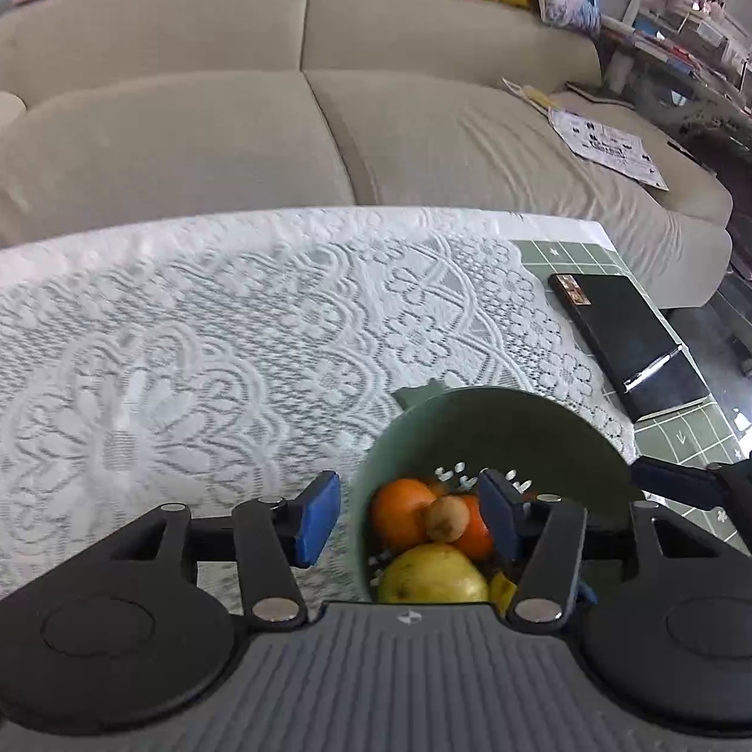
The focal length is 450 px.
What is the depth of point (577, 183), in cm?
74.6
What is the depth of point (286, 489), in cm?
29.9
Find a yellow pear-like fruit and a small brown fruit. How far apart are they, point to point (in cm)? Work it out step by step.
Yellow pear-like fruit: pixel (436, 576), depth ≈ 22.4 cm
Small brown fruit: pixel (447, 517), depth ≈ 24.7 cm
Difference across the image ≈ 2.8 cm
Depth difference = 24.7 − 22.4 = 2.3 cm
Distance = √(difference across the image² + depth difference²) = √(2.8² + 2.3²) = 3.6 cm
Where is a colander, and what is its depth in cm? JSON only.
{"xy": [502, 428], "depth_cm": 30.9}
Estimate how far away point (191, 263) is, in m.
0.41
